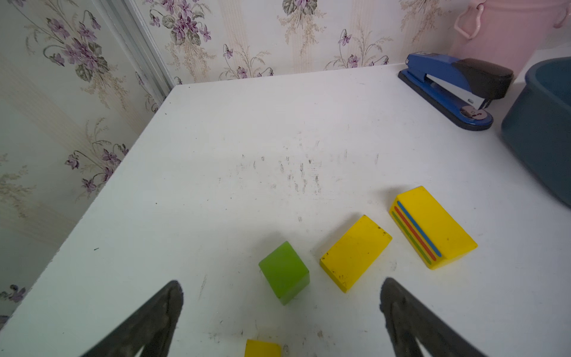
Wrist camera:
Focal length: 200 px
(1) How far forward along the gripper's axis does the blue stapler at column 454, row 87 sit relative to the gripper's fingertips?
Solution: 22.4cm.
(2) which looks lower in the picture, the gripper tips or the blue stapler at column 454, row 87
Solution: The gripper tips.
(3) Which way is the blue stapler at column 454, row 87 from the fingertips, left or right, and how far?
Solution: 22.9cm to the right.
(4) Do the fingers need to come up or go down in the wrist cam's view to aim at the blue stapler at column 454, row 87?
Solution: Up.
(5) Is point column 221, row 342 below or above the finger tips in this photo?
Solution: Below.
